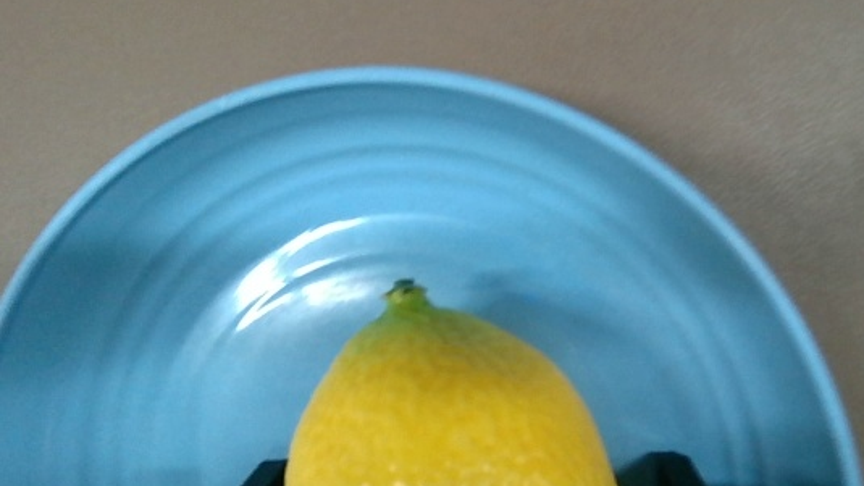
**Question:** What's the distance between the gripper's fingertips and the lemon @ (461, 469)?
[1] 0.138 m
[2] 0.065 m
**Answer:** 2

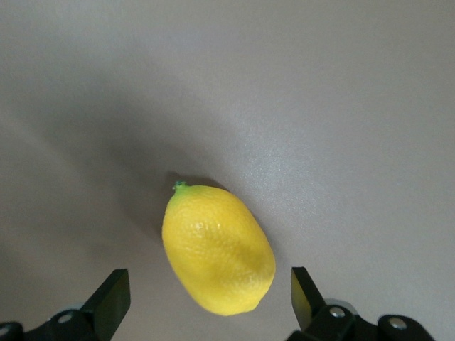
**Question:** What's the distance between the gripper's fingertips and the lemon @ (217, 249)?
[1] 0.019 m
[2] 0.035 m
**Answer:** 1

